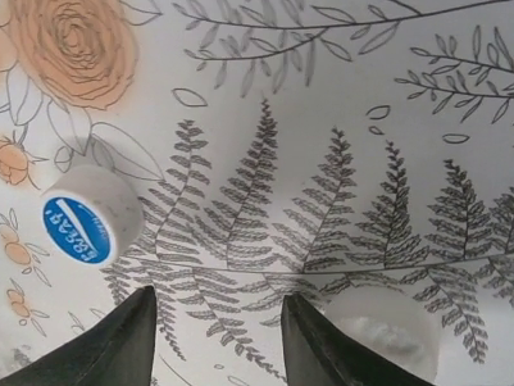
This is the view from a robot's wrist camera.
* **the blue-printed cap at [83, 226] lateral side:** Left.
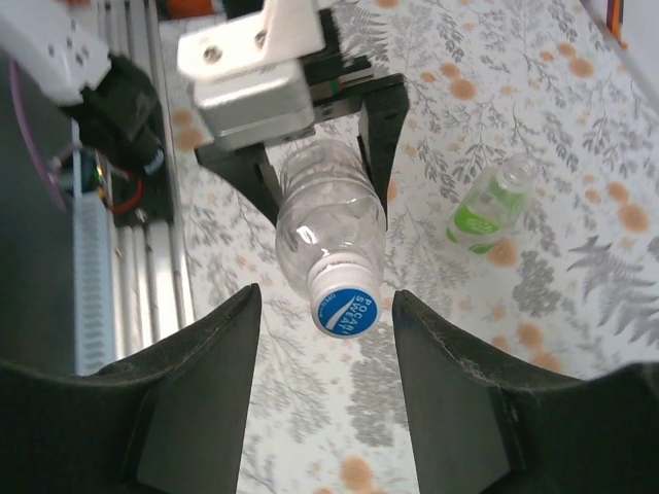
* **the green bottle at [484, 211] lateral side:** Right.
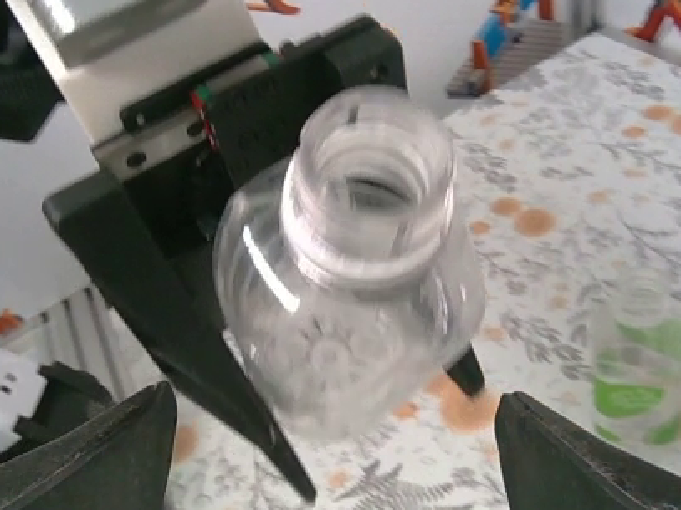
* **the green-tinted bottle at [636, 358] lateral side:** Right.
